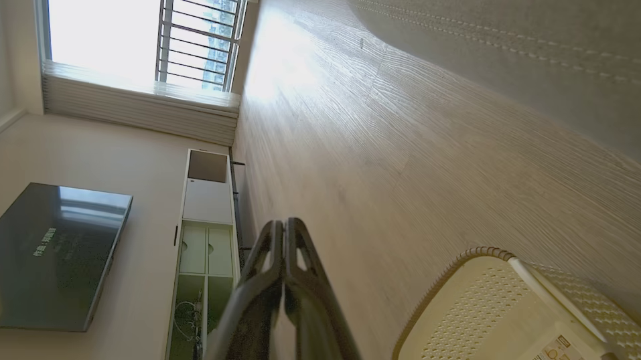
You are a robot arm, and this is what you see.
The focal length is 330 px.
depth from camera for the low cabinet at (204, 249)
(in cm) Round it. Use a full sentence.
The z-distance from the camera to the low cabinet at (204, 249) is 179 centimeters.
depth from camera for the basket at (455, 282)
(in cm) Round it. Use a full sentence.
The z-distance from the camera to the basket at (455, 282) is 43 centimeters.
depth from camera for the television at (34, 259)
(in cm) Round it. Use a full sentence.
The z-distance from the camera to the television at (34, 259) is 167 centimeters.
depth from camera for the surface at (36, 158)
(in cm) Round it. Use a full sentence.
The z-distance from the camera to the surface at (36, 158) is 250 centimeters.
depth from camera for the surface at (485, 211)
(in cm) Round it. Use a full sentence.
The z-distance from the camera to the surface at (485, 211) is 59 centimeters.
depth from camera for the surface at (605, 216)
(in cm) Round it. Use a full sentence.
The z-distance from the camera to the surface at (605, 216) is 43 centimeters.
